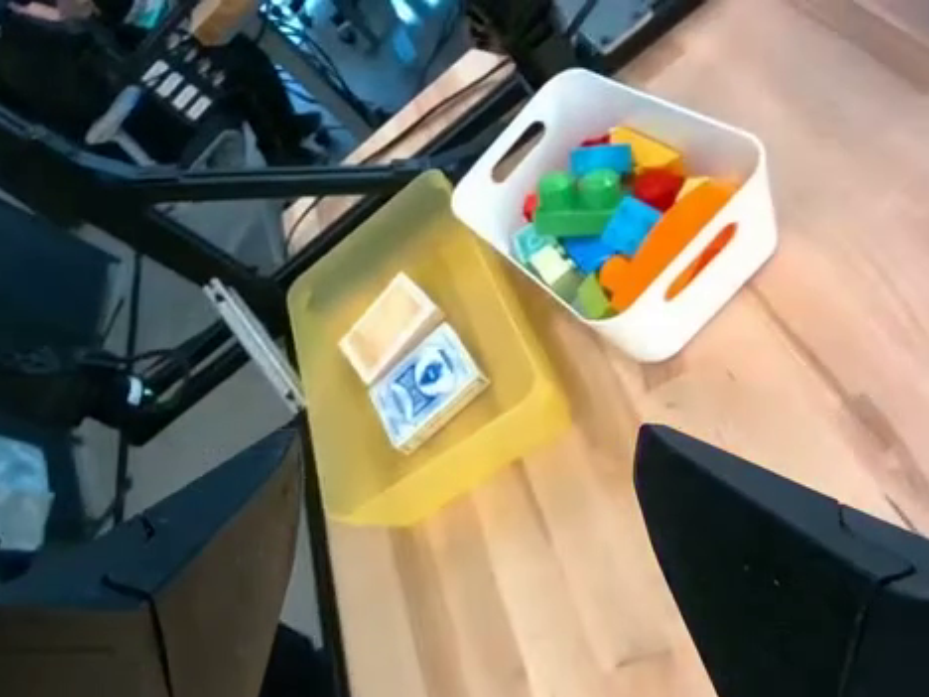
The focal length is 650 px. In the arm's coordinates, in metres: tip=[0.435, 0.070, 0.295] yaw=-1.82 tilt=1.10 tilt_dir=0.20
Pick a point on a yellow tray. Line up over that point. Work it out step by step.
Yellow tray: pixel (515, 425)
Spot straight below the gripper: (860, 653)
Error right in the picture ≈ -0.141 m
Error up in the picture ≈ 0.142 m
Picture right, in the arm's axes = (cos(yaw), sin(yaw)) = (cos(-1.82), sin(-1.82)) = (-0.247, -0.969)
Picture up, in the arm's axes = (-sin(yaw), cos(yaw)) = (0.969, -0.247)
Move = error right * picture right + error up * picture up = -0.141 * (-0.247, -0.969) + 0.142 * (0.969, -0.247) = (0.172, 0.102) m
Goal = tip + move = (0.435, 0.070) + (0.172, 0.102) = (0.607, 0.172) m
Distance to move = sqrt(0.172^2 + 0.102^2) = 0.200 m
Lined up before the move (within 0.02 m)? 0.200 >= 0.02, so no
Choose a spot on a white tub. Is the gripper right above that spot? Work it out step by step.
White tub: pixel (693, 261)
Spot straight below the gripper: (860, 653)
Error right in the picture ≈ -0.007 m
Error up in the picture ≈ 0.196 m
Picture right, in the arm's axes = (cos(yaw), sin(yaw)) = (cos(-1.82), sin(-1.82)) = (-0.247, -0.969)
Picture up, in the arm's axes = (-sin(yaw), cos(yaw)) = (0.969, -0.247)
Move = error right * picture right + error up * picture up = -0.007 * (-0.247, -0.969) + 0.196 * (0.969, -0.247) = (0.192, -0.042) m
Goal = tip + move = (0.435, 0.070) + (0.192, -0.042) = (0.627, 0.028) m
Distance to move = sqrt(0.192^2 + (-0.042)^2) = 0.197 m
Lined up (within 0.02 m)? 0.197 >= 0.02, so no
